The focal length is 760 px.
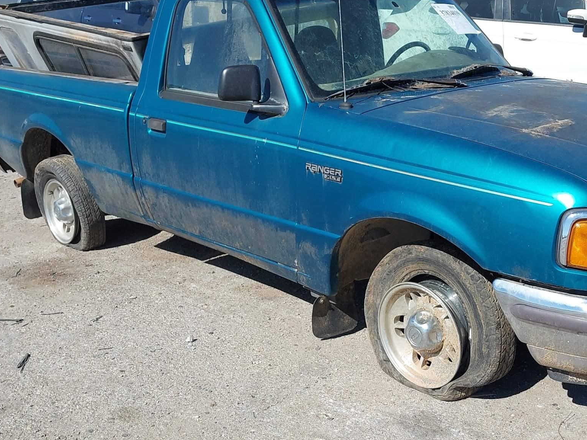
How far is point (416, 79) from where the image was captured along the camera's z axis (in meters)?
3.97

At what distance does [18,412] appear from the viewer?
3.75 metres

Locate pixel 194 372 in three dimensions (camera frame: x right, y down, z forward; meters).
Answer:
(-0.50, 0.78, 3.99)

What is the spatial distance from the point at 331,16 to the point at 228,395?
2028mm

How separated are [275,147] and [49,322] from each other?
6.35 feet

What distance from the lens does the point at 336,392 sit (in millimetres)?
3696

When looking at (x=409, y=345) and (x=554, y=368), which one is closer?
(x=554, y=368)

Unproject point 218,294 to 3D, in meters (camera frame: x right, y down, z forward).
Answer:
(-0.48, 0.48, 4.98)

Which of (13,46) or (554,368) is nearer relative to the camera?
(554,368)

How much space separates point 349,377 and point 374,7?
2036 mm

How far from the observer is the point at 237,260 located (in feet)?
18.2

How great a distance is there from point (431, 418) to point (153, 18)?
3.09 m

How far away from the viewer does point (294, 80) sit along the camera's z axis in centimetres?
376

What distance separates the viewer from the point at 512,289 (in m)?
2.96

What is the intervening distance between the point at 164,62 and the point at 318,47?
109 cm

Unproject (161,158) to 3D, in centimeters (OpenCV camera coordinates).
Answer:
(-77, -36, 455)

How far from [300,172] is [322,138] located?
0.22 metres

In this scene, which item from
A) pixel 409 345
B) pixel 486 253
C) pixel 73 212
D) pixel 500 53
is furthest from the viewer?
pixel 73 212

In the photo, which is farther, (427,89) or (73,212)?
(73,212)

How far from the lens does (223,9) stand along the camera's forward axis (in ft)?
13.8

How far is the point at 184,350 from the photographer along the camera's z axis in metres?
4.25

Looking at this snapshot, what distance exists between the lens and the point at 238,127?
398 cm

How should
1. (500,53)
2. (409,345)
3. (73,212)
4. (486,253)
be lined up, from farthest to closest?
(73,212) → (500,53) → (409,345) → (486,253)
